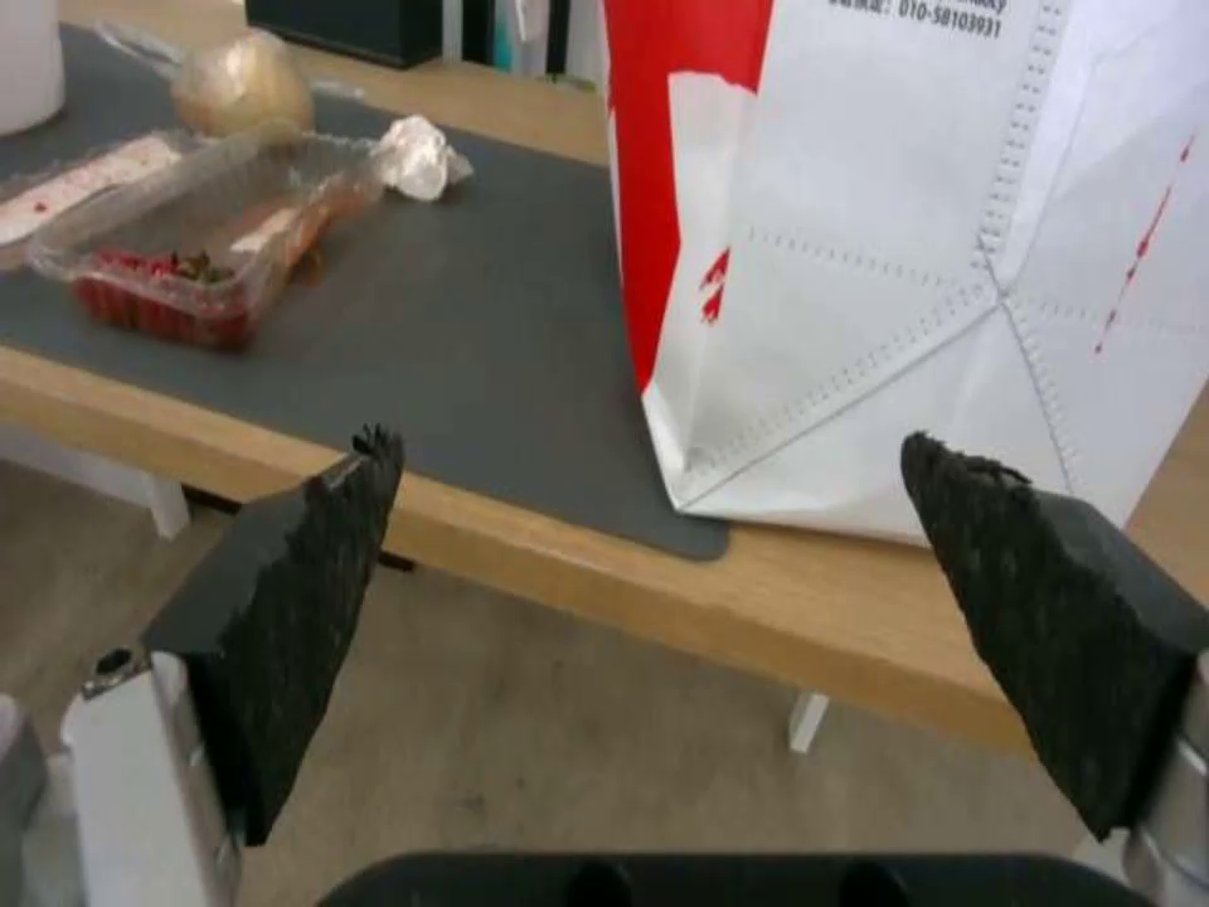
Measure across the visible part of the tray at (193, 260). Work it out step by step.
Real size ~ 17.3 cm
Endpoints: (87, 310), (376, 176)
Apparent size = sqrt((376 - 87)**2 + (310 - 176)**2) = 319 px
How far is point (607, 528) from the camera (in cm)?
26.2
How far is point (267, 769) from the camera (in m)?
0.08
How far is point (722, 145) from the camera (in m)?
0.22
